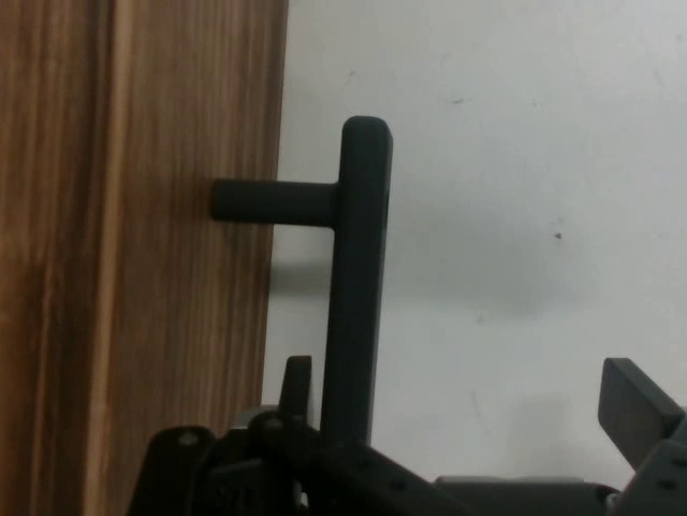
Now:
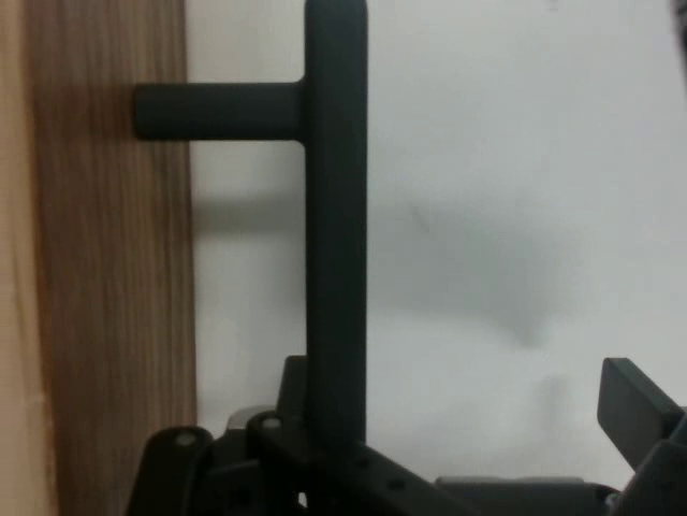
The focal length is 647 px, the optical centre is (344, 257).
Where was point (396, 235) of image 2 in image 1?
out of view
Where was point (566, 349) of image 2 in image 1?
out of view
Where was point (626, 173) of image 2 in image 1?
out of view
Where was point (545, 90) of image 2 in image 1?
out of view
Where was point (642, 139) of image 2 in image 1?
out of view
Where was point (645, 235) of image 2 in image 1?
out of view
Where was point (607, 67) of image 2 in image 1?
out of view
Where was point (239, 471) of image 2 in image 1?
on the gripper
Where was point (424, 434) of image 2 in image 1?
out of view
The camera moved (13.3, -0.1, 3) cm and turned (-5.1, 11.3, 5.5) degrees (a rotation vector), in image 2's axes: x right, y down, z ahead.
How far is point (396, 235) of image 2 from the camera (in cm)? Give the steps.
Same point in image 1: out of view, so can't triangulate
Estimated depth ≈ 23.6 cm
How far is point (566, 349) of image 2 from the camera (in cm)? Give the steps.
Same point in image 1: out of view, so can't triangulate
Estimated depth ≈ 24.0 cm
